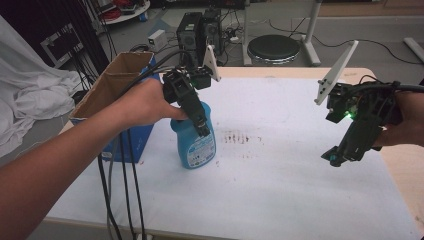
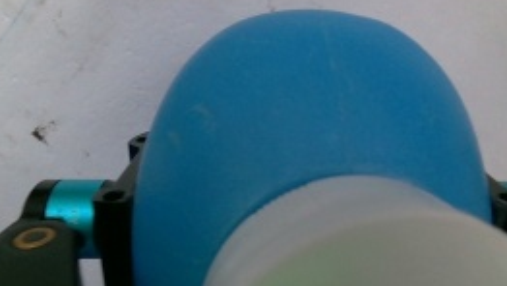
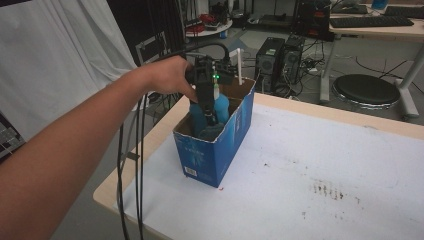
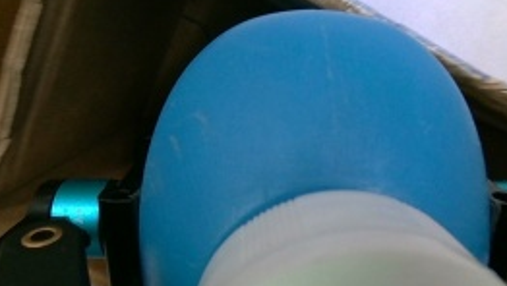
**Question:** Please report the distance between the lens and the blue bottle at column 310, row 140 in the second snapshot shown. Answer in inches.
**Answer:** 3.3 inches.

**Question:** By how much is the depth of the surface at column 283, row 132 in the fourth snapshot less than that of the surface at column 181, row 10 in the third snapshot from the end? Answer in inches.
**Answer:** 4.8 inches.

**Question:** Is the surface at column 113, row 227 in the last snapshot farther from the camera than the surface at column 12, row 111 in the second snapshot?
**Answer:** Nope.

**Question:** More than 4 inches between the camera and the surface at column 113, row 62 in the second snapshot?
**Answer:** Yep.

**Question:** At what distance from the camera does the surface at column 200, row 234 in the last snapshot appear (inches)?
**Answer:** 3.3 inches.

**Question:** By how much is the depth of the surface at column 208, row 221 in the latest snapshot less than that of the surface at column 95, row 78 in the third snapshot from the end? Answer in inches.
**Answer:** 4.9 inches.

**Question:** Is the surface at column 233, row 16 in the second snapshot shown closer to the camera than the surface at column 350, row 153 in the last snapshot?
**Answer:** Nope.

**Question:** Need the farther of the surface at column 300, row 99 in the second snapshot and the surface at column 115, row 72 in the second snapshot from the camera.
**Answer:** The surface at column 115, row 72 in the second snapshot.

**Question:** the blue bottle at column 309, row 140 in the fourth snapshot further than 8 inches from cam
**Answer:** Nope.

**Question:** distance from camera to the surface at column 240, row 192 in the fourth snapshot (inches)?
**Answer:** 3.2 inches.

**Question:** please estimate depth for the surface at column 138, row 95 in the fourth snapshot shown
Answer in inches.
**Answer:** 9.5 inches.

